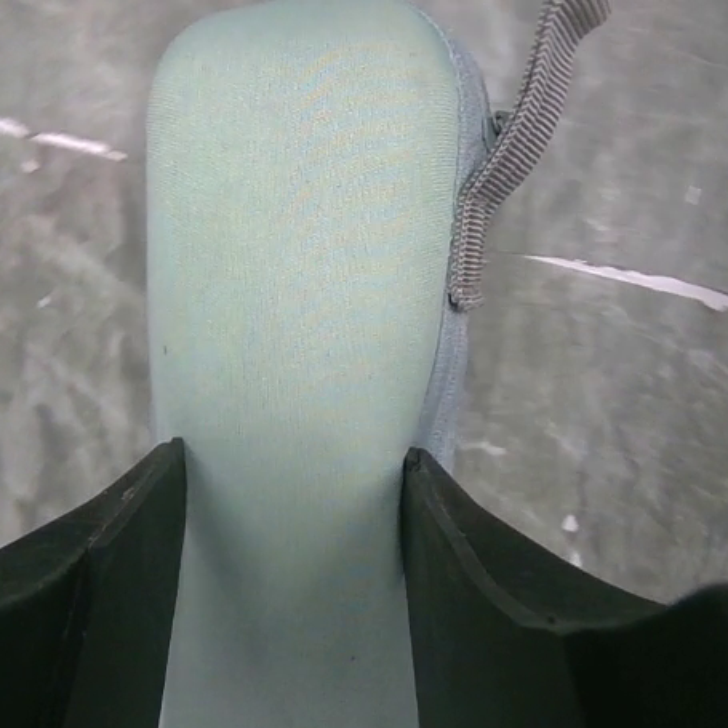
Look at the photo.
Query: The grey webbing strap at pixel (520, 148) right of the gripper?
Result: Yes.
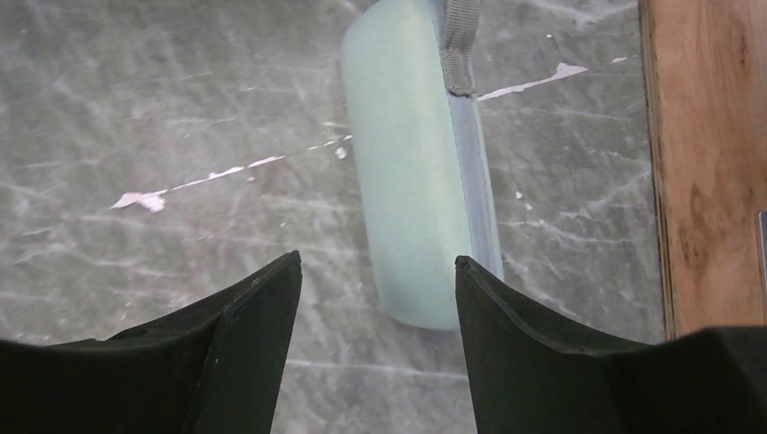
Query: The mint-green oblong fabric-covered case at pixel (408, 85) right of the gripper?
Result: Yes.
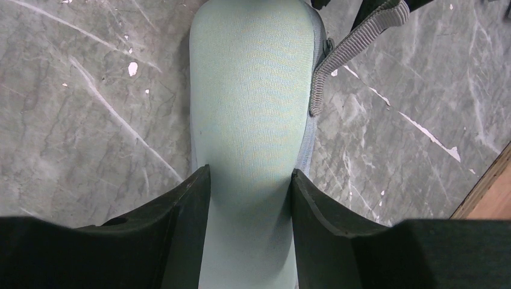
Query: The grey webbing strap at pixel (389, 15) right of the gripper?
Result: Yes.
